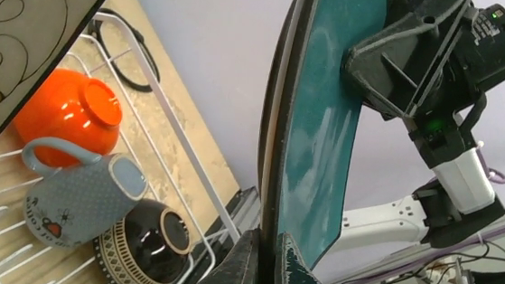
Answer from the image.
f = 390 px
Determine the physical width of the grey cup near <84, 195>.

9.7 cm

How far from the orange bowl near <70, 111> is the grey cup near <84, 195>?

9.4 cm

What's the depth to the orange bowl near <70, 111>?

36.4 cm

